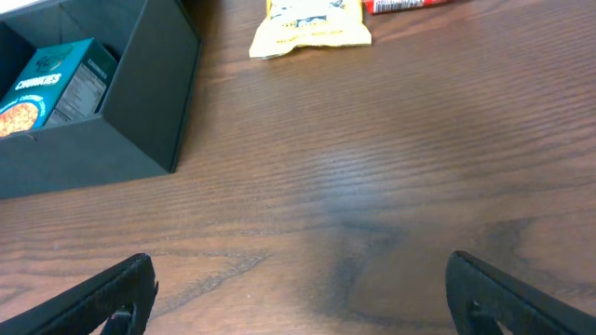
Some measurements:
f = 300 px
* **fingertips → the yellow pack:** 0.246m
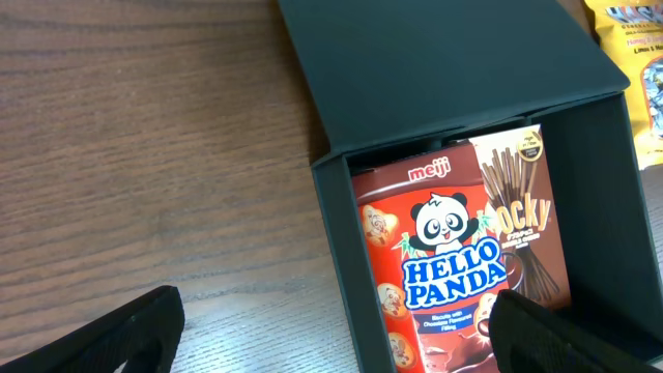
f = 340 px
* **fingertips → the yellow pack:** 0.378m
